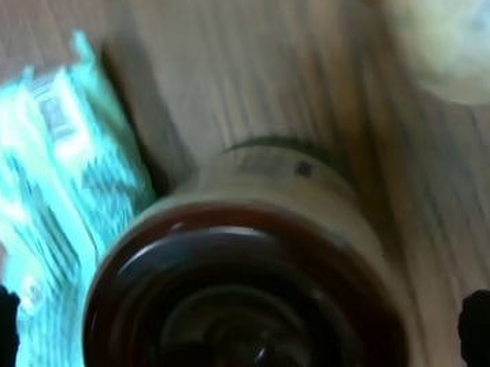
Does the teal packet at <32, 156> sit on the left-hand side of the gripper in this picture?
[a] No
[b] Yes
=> [b]
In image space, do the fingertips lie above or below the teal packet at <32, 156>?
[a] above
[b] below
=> [b]
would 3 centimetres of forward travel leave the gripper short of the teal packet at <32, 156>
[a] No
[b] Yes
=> [b]
